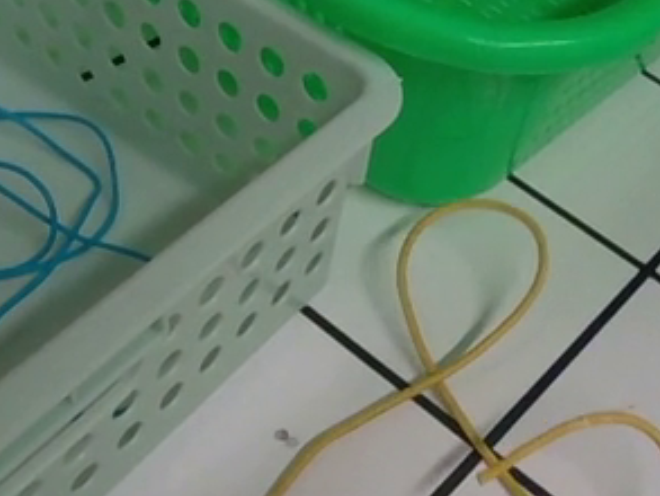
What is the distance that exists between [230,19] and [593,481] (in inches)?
6.48

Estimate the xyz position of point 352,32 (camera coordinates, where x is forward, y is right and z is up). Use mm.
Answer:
(232, 6, 54)

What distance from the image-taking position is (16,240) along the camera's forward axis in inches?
11.31

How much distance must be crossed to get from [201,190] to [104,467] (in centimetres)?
11.0

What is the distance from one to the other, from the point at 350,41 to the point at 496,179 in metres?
0.096

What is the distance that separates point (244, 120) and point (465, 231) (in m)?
0.087

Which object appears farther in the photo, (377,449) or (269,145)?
(269,145)

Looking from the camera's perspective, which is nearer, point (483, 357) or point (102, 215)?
point (483, 357)

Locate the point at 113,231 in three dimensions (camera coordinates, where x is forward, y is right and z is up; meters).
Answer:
(0.293, -0.067, 0.005)

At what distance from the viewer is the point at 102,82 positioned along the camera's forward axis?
0.309 meters

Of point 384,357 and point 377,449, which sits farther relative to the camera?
point 384,357

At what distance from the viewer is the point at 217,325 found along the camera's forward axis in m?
0.232

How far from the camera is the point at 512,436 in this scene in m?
0.257

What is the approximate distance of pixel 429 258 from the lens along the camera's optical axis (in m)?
0.301

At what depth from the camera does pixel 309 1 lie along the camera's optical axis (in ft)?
0.772

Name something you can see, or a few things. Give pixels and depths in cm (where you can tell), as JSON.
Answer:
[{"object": "pale mint basket", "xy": [172, 107], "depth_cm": 29.2}, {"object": "looped yellow cable", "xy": [440, 377]}]

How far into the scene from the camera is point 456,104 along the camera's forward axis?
0.255m

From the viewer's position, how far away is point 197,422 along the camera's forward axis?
0.252 meters
